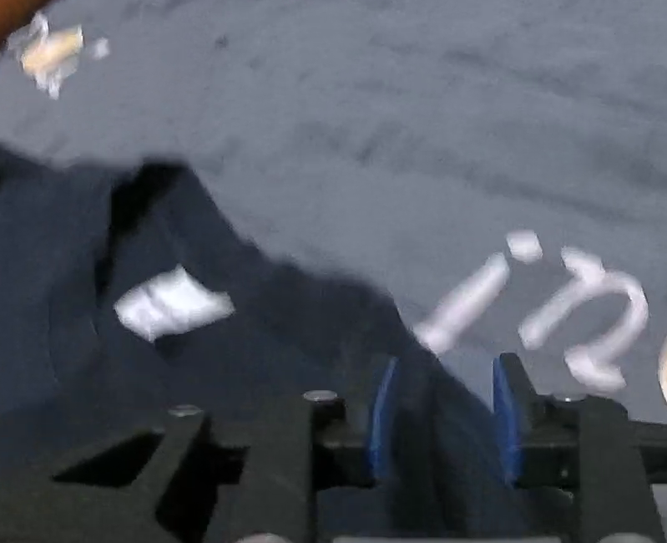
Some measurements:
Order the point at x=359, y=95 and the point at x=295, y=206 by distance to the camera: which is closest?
The point at x=295, y=206
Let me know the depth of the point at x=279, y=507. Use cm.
6.7 cm
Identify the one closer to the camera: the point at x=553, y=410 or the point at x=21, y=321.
The point at x=553, y=410
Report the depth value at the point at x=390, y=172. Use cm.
29.3 cm
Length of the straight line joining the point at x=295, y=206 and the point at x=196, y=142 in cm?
8.5 cm
